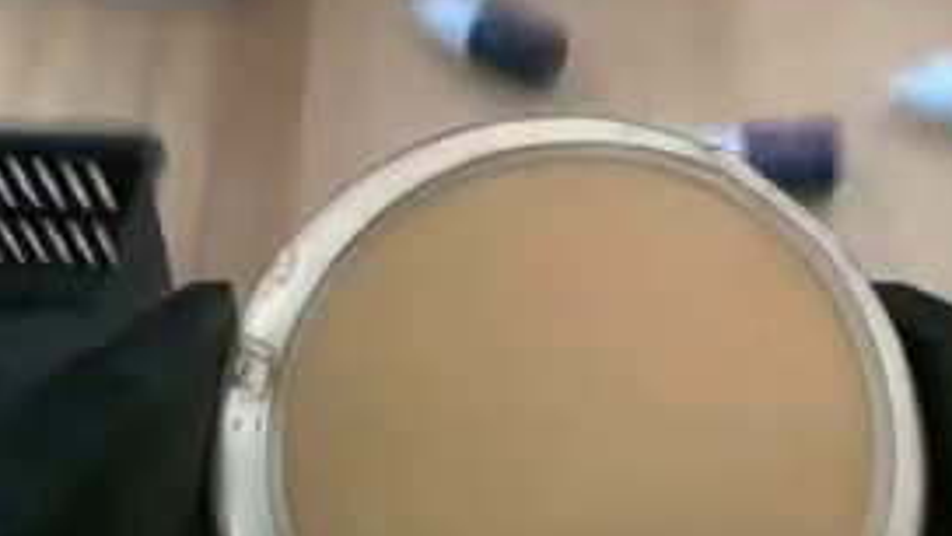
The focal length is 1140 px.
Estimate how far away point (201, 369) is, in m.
0.09
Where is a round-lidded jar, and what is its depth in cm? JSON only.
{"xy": [568, 439], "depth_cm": 8.8}
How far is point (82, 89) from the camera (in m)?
0.35
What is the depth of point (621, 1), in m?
0.34
